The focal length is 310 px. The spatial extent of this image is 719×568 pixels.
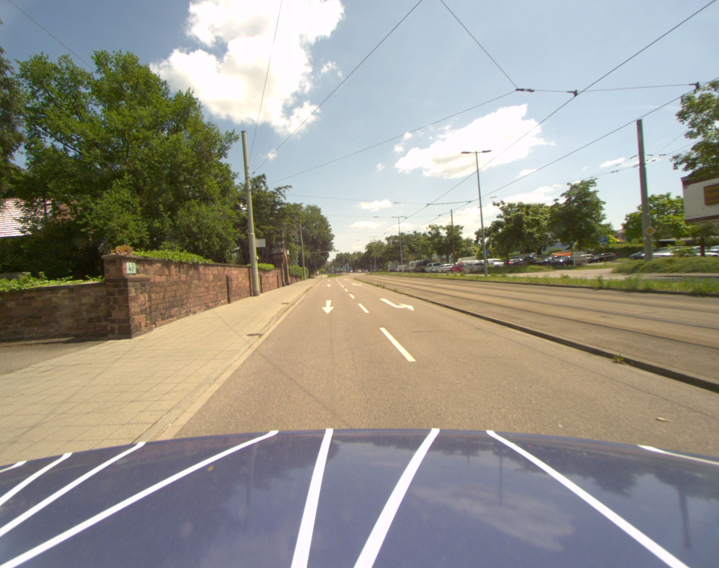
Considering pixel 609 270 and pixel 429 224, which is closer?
pixel 609 270

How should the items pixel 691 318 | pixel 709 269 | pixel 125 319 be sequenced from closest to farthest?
pixel 125 319, pixel 691 318, pixel 709 269

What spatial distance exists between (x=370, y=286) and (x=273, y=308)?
615 inches

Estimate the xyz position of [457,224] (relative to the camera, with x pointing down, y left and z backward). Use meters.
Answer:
(-11.16, -18.06, -60.43)

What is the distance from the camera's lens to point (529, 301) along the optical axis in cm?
1231

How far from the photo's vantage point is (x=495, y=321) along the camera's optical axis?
29.2ft

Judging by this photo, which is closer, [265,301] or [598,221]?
[265,301]

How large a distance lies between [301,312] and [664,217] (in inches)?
2210

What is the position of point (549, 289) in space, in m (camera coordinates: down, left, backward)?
(0.24, -8.93, -15.89)

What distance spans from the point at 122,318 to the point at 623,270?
98.5 feet

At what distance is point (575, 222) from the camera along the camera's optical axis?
3721 cm

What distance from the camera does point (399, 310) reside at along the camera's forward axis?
473 inches

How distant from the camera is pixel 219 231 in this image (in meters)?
24.6

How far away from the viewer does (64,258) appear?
21.1 metres

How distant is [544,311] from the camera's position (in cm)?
999

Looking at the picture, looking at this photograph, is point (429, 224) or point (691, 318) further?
point (429, 224)

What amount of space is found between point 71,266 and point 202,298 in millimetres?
18359

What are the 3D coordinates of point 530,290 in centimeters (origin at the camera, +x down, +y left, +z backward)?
(29, -822, -1616)

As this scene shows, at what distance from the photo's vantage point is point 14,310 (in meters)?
7.23

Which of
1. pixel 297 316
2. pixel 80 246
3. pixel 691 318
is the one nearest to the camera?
pixel 691 318

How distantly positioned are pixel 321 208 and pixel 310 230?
8850 millimetres

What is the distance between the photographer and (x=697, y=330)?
6.87 m

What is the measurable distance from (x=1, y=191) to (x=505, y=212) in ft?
143
